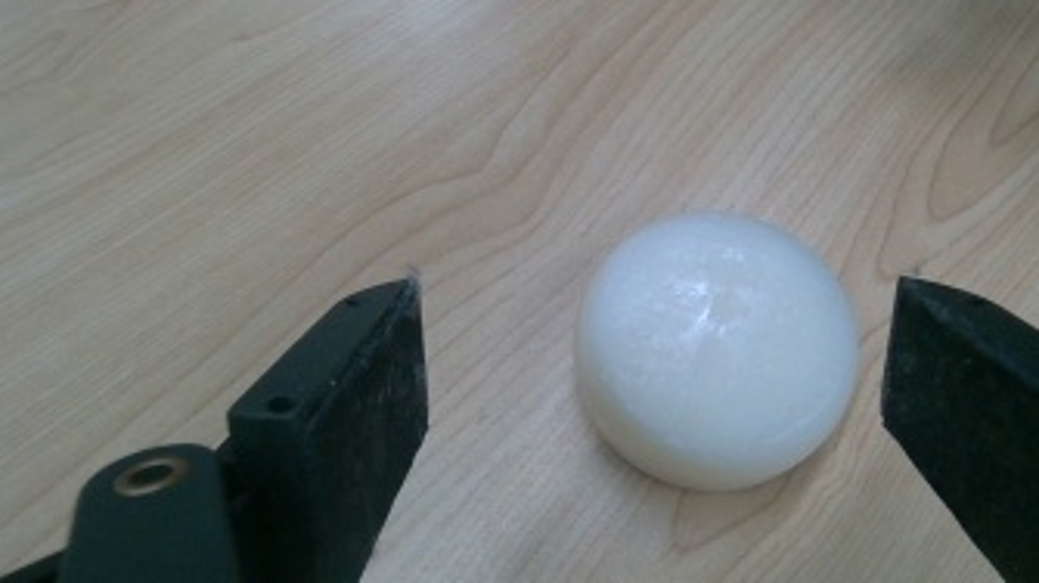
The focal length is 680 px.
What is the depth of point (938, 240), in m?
0.201
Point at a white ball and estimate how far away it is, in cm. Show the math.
Location: (717, 345)
Edges: (575, 353), (857, 353)
Size in pixels = 857 - 575 = 282 px
Physical size ≈ 6.4 cm
Distance = focal length * physical size / size in pixels = 680 * 6.4 / 282 = 15.4 cm
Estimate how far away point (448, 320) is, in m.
0.191
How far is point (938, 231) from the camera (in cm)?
20.3
